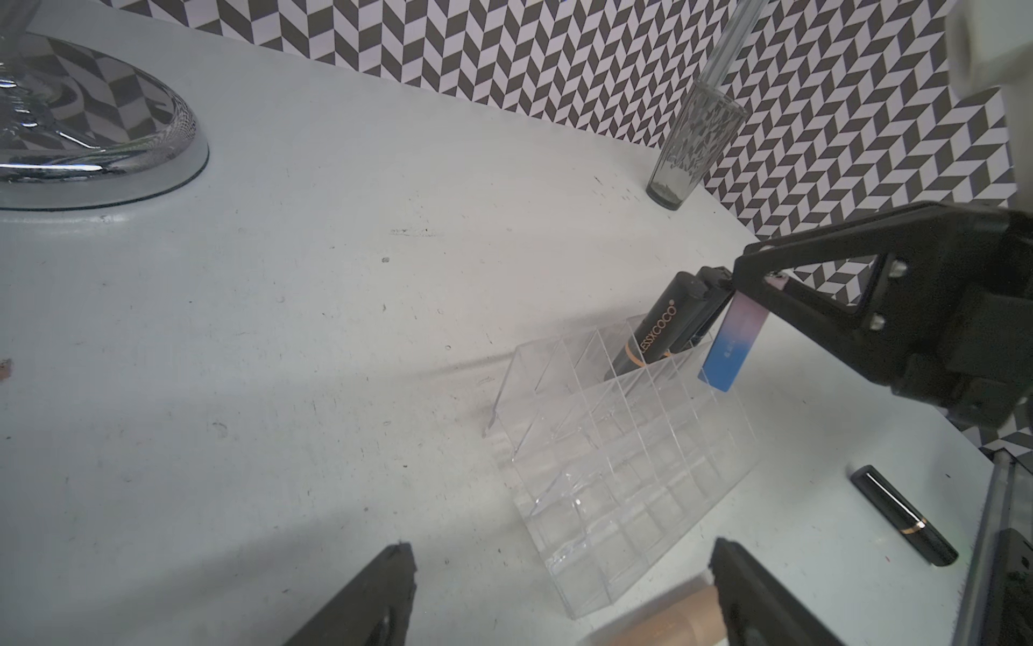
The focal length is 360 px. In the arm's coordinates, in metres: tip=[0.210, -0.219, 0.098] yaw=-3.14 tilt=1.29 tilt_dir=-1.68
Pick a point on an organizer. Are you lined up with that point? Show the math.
Organizer: pixel (618, 456)
Going straight down, the gripper lands at: (470, 623)
Gap right in the picture ≈ 0.083 m
Gap up in the picture ≈ 0.089 m
Picture right, in the arm's axes = (cos(yaw), sin(yaw)) = (cos(-3.14), sin(-3.14)) = (-1.000, -0.002)
Picture up, in the arm's axes = (-sin(yaw), cos(yaw)) = (0.002, -1.000)
Move = gap right * picture right + gap up * picture up = 0.083 * (-1.000, -0.002) + 0.089 * (0.002, -1.000) = (-0.083, -0.089) m
Target = tip + move = (0.210, -0.219) + (-0.083, -0.089) = (0.127, -0.308) m
Distance to move = sqrt((-0.083)^2 + (-0.089)^2) = 0.122 m
Lined up (within 0.02 m)? 0.122 >= 0.02, so no
